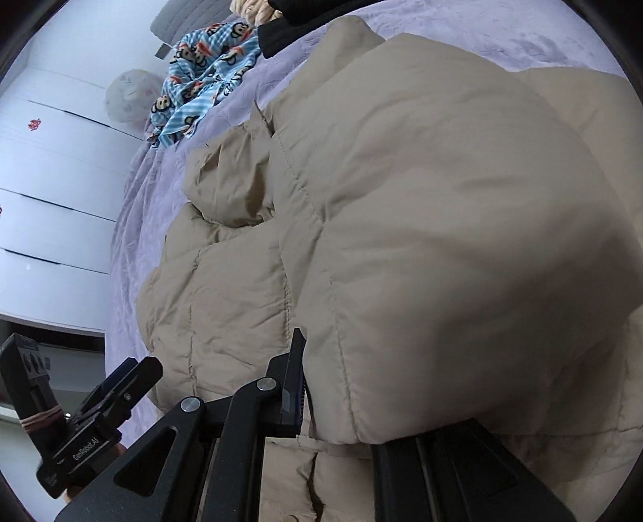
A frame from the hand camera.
Which one's further back, the surface at x=309, y=297 or the surface at x=226, y=374? the surface at x=226, y=374
Which one's further back, the surface at x=343, y=142 or the surface at x=256, y=227? the surface at x=256, y=227
Which one's further back, the surface at x=176, y=353 or the surface at x=388, y=234? the surface at x=176, y=353
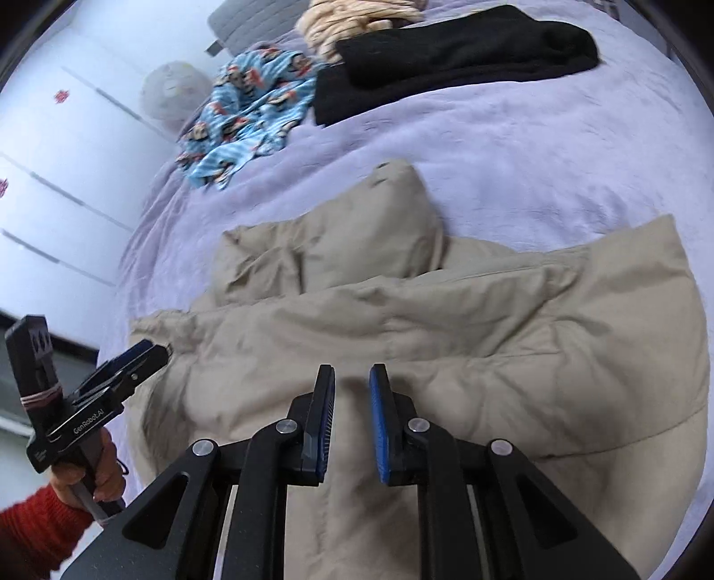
Which one's further back, the surface at x=516, y=311 or the surface at x=241, y=391? the surface at x=241, y=391
Which one's further back, the surface at x=305, y=271 or the surface at x=234, y=231? the surface at x=234, y=231
Which one's further back, the surface at x=206, y=450 or the surface at x=172, y=145? the surface at x=172, y=145
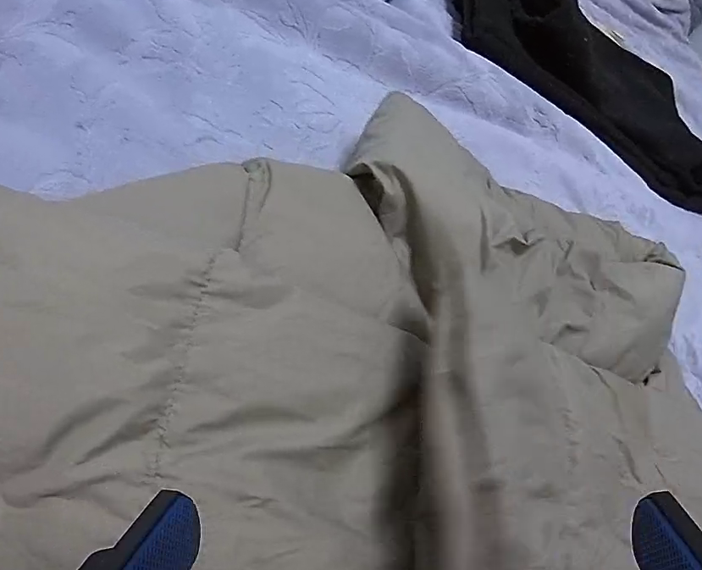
Which one's further back, the surface at x=350, y=129 or the surface at x=688, y=312? the surface at x=688, y=312
Which one's further back, the surface at x=85, y=274 or the surface at x=312, y=368? the surface at x=312, y=368
Which one's further back, the surface at x=455, y=160 or the surface at x=472, y=143? the surface at x=472, y=143
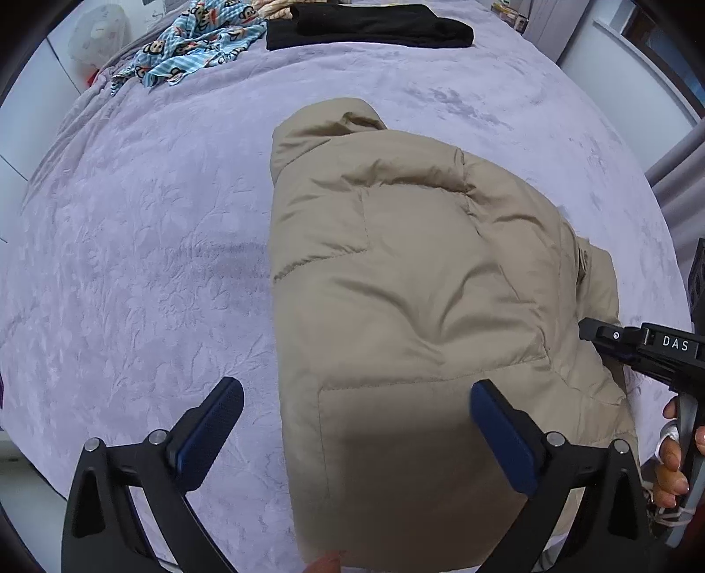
Which one's further back, the surface at x=376, y=466 or the surface at x=276, y=414? the surface at x=276, y=414
Which one's further back, the surface at x=240, y=499 or the surface at x=152, y=315? the surface at x=152, y=315
